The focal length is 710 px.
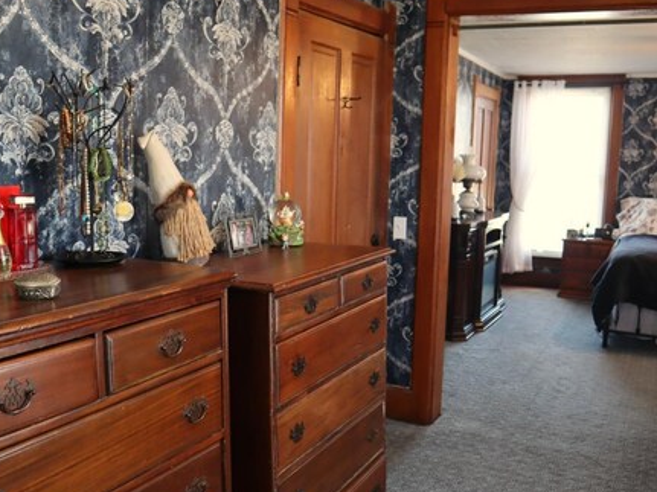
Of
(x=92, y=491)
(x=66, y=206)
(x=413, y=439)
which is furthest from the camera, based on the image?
(x=413, y=439)

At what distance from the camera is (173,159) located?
2387 mm

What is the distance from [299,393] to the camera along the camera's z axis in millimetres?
2100

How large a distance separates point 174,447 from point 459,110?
533cm

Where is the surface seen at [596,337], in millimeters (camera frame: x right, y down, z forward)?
(2234, 762, 5812)

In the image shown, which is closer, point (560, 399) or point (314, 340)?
point (314, 340)

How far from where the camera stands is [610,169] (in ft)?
25.1

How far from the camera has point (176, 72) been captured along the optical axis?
93.2 inches

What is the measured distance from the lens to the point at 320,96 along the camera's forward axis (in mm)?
3354

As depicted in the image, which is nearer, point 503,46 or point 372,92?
point 372,92

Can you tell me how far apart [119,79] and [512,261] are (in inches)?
256

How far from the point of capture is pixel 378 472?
8.81 ft

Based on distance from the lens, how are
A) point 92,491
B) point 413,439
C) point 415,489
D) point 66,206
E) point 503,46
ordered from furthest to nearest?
point 503,46, point 413,439, point 415,489, point 66,206, point 92,491

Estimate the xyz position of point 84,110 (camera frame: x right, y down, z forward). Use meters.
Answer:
(-0.68, -0.38, 2.03)

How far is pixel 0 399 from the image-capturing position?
4.08 ft

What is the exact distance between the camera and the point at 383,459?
2.72m

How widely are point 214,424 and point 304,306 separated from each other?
1.46 feet

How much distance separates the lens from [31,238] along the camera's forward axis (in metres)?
1.81

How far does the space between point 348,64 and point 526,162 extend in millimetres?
4869

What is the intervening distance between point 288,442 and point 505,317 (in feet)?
15.5

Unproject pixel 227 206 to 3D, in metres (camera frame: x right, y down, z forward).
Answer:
(-0.38, -0.15, 2.70)

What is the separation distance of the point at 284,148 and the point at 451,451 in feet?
5.66
